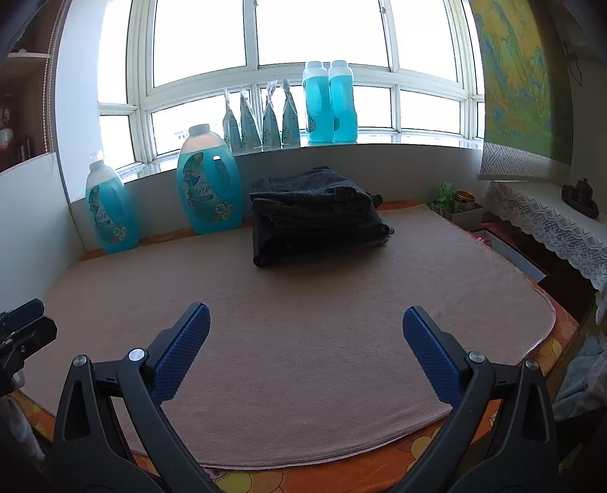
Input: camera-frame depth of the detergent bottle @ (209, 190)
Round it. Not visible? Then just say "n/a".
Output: approx. 0.53 m
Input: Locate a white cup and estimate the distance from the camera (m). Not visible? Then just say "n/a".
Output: n/a
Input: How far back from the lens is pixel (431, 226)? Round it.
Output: approx. 0.52 m
